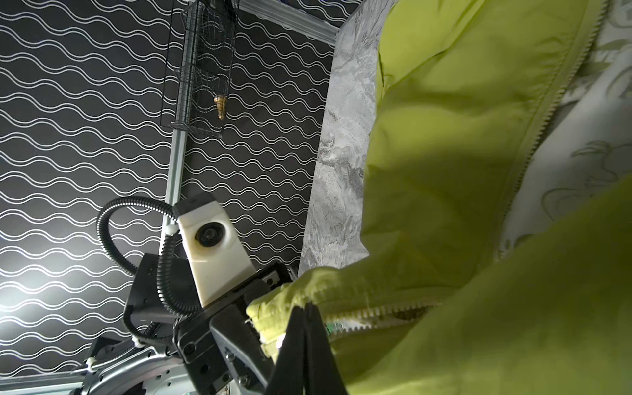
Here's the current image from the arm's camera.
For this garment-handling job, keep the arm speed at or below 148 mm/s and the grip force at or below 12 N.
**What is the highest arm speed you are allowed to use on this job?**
The highest arm speed I may use is 148 mm/s.

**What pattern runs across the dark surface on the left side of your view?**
Light wavy lines

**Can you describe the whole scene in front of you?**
A yellow-green garment with a zipper is spread over a light surface, some of which has a faint printed design. Another robot arm with a ribbed cable reaches in at the lower left, against a dark background with wavy lines. The dark tips of a gripper show at the bottom edge.

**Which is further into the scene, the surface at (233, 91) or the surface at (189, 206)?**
surface at (233, 91)

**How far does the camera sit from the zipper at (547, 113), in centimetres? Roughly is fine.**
17

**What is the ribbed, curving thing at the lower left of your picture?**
It is a dark ribbed cable or hose looping beside a robot arm.

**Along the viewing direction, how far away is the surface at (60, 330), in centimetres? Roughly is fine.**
57

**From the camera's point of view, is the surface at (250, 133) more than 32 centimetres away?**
Yes.

